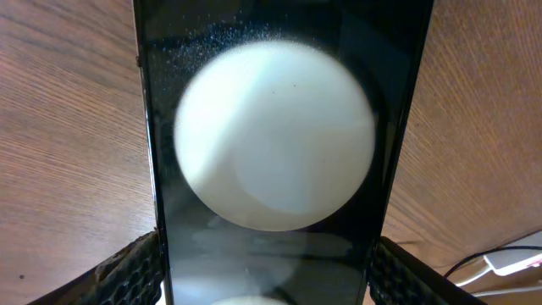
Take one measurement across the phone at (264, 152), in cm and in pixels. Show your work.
Real size ≈ 7.2 cm
Edges: (149, 152), (398, 152)
Size in pixels = 398 − 149 = 249 px
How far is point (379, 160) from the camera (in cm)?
7.9
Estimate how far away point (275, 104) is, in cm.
7.2
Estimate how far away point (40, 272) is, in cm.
22.4
